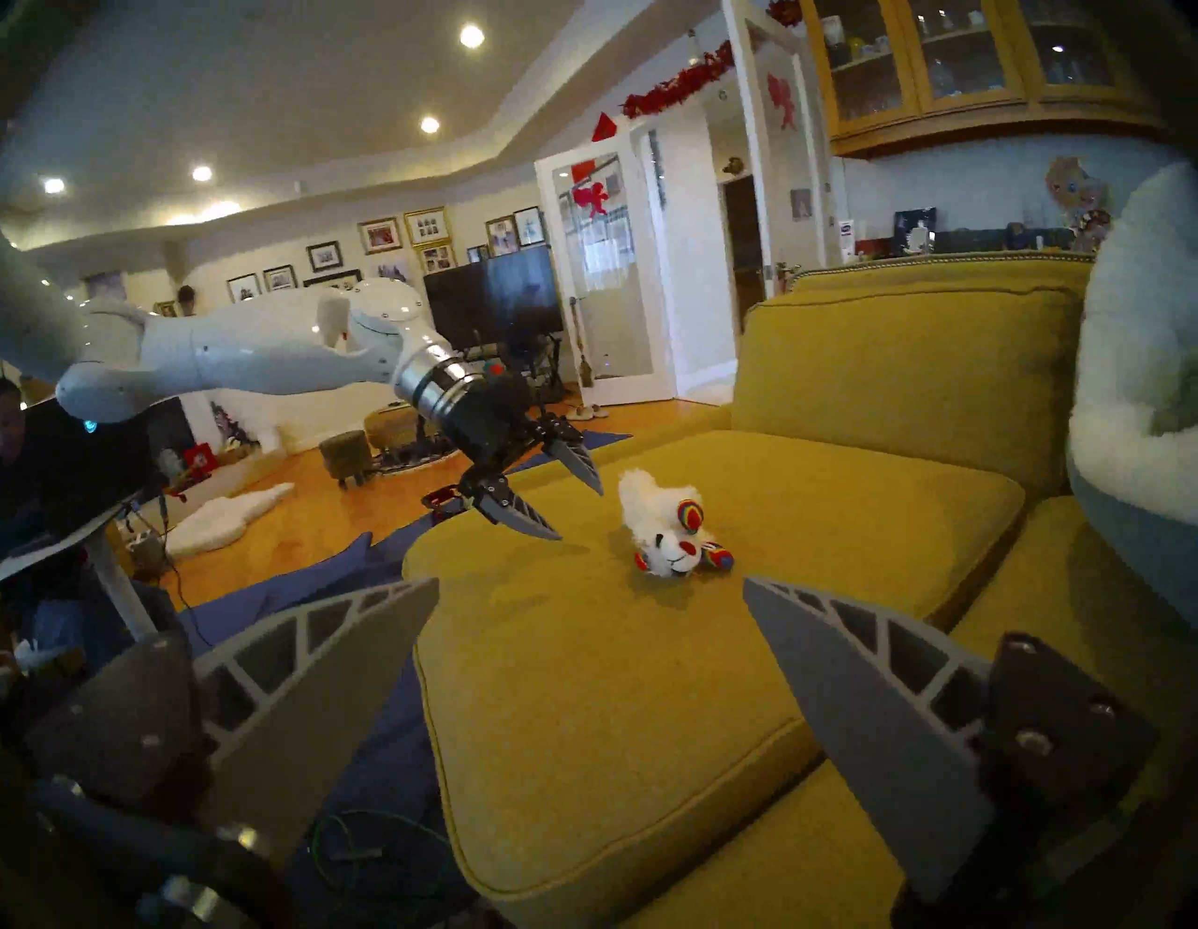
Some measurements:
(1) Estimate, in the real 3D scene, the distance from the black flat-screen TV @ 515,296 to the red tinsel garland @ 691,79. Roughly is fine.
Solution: about 2.47 meters
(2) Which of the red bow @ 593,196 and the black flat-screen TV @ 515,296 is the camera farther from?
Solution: the black flat-screen TV
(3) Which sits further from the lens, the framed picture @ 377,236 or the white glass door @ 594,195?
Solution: the framed picture
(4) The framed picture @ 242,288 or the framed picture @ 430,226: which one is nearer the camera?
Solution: the framed picture @ 242,288
